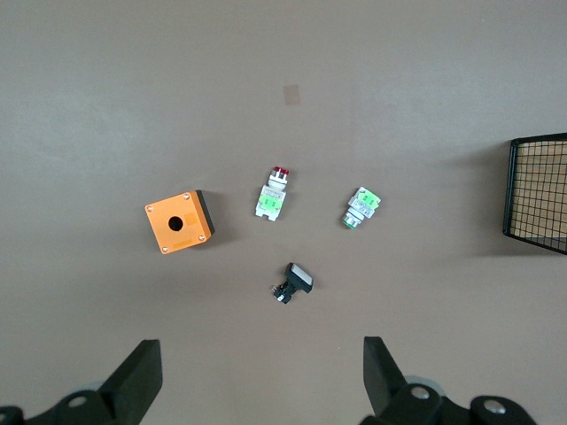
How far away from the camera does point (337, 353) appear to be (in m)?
0.613

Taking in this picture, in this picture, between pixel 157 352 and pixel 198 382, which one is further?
pixel 198 382

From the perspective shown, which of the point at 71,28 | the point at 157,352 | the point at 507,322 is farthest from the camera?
the point at 507,322

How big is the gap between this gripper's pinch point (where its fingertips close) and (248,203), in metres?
0.416

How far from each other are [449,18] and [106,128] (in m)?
0.564

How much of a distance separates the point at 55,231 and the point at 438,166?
0.649 m

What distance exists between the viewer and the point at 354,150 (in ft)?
1.817

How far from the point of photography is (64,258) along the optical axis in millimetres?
583

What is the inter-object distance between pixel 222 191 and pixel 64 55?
0.322 m

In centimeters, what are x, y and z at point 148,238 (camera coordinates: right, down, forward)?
(-23.3, 3.8, 57.8)

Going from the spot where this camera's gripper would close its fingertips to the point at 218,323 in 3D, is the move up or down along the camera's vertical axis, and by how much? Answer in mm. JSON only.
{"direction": "down", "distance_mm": 127}

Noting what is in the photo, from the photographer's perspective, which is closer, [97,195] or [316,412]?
[97,195]

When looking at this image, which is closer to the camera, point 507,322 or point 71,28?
point 71,28

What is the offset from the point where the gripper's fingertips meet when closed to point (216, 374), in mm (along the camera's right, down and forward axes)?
(-116, 226, 456)

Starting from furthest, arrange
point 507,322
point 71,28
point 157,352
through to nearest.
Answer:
1. point 507,322
2. point 71,28
3. point 157,352

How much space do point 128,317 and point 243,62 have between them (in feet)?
1.551

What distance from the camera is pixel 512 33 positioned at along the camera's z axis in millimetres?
525

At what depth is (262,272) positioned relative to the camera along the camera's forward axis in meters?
0.588

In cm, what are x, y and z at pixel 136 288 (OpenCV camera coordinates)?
(-25.9, 12.5, 59.2)

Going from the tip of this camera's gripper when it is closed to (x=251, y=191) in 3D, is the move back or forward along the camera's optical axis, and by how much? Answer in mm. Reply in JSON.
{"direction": "forward", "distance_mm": 401}

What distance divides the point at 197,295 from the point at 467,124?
0.530m

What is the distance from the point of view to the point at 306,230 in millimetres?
575

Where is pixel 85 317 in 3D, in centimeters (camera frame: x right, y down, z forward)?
(-35.5, 17.9, 60.1)

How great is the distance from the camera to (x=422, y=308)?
23.58 inches

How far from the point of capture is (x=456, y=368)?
0.619 m

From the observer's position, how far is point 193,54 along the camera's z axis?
530mm

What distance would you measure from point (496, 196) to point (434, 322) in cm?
24.1
